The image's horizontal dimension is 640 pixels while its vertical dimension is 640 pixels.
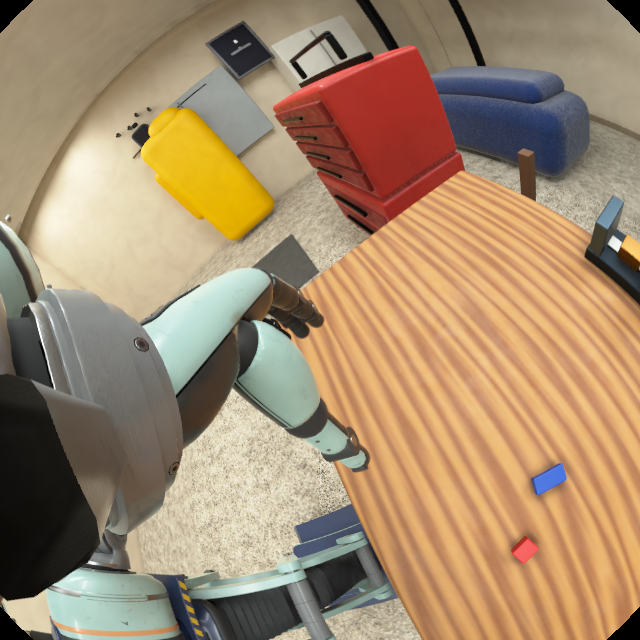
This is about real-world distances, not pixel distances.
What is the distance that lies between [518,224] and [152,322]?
0.640 metres

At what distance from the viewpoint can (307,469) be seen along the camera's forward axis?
1.279 m

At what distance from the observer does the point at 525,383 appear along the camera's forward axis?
0.301 m

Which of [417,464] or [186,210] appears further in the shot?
[186,210]

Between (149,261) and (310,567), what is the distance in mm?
4197

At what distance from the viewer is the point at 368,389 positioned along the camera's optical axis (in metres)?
0.449

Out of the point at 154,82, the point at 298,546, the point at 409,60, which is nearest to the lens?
the point at 409,60

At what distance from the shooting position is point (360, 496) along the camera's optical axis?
351 mm

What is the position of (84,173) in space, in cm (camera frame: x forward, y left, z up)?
(207.4, 322.6, 200.7)

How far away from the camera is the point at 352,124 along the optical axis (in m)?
0.825

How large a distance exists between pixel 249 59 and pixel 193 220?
2396 millimetres

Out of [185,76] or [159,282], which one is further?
[159,282]

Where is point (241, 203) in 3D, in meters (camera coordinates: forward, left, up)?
(2.941, 0.991, 1.470)

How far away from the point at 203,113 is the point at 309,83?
6.925 feet

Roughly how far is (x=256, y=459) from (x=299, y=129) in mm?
2034

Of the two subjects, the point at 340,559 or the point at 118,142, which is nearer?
the point at 340,559

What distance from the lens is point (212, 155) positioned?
2409mm

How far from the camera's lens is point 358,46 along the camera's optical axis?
6.463 ft

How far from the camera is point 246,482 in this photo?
142.1cm

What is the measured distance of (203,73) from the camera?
1961 mm

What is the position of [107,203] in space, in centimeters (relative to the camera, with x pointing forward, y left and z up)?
(251.8, 299.8, 164.4)

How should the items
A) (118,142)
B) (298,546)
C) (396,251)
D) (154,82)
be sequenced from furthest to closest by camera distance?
(118,142) > (154,82) > (298,546) > (396,251)

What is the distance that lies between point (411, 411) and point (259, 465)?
142.1cm
